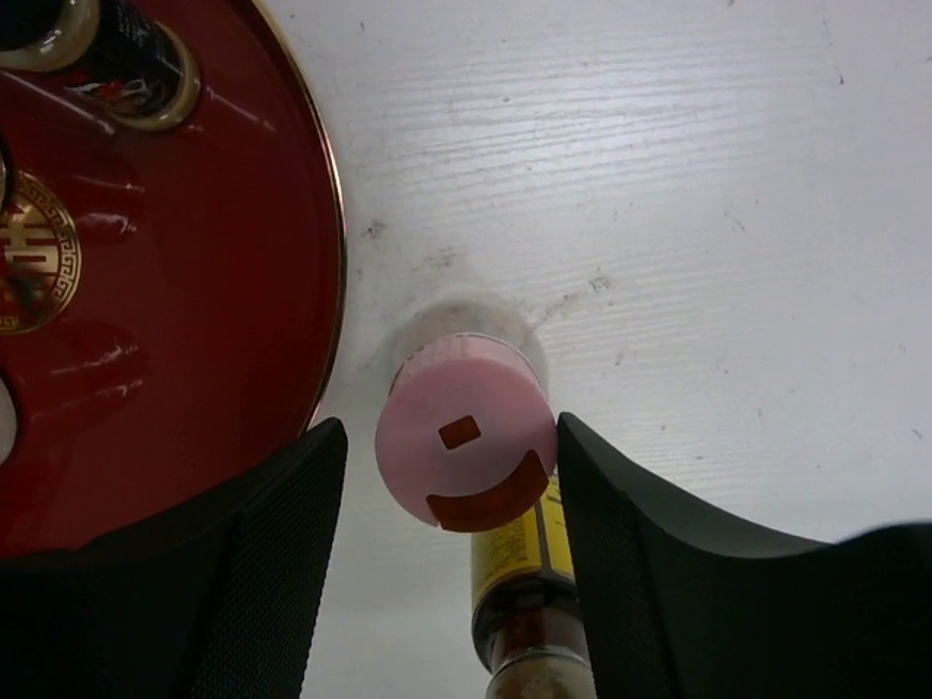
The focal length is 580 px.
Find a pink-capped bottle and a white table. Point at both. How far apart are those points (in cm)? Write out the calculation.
Pink-capped bottle: pixel (463, 444), depth ≈ 14.4 cm
White table: pixel (699, 219), depth ≈ 24.0 cm
Offset across the image ≈ 12.7 cm
Depth offset = 24.0 − 14.4 = 9.6 cm
Distance = √(offset across the image² + depth offset²) = √(12.7² + 9.6²) = 15.9 cm
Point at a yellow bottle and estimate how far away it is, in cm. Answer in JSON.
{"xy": [516, 545], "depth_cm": 16.3}
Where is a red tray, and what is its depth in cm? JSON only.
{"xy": [175, 291], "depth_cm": 24.0}
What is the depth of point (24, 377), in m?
0.246
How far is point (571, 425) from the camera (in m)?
0.132
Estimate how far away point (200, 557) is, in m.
0.071
